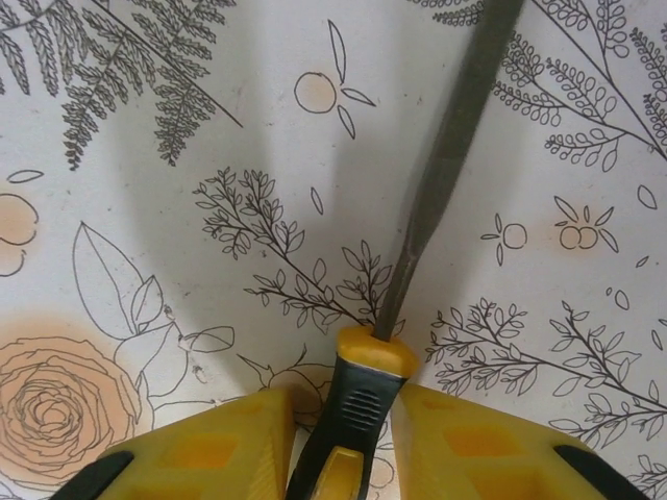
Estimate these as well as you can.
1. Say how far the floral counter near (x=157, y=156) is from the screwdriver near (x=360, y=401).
The estimated distance from the screwdriver near (x=360, y=401) to the floral counter near (x=157, y=156) is 0.065 m.
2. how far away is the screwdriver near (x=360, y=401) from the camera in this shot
The distance from the camera to the screwdriver near (x=360, y=401) comes out to 0.085 m.
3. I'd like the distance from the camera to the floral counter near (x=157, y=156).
Seen from the camera, the floral counter near (x=157, y=156) lies at a depth of 0.081 m.
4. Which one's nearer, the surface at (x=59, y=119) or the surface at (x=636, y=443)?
When the surface at (x=59, y=119) and the surface at (x=636, y=443) are compared by distance to the camera, the closer is the surface at (x=59, y=119).
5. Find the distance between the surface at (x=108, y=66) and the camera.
From where the picture was taken, the surface at (x=108, y=66) is about 0.078 m away.
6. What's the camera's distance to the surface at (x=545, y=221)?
Measured from the camera, the surface at (x=545, y=221) is 0.088 m away.
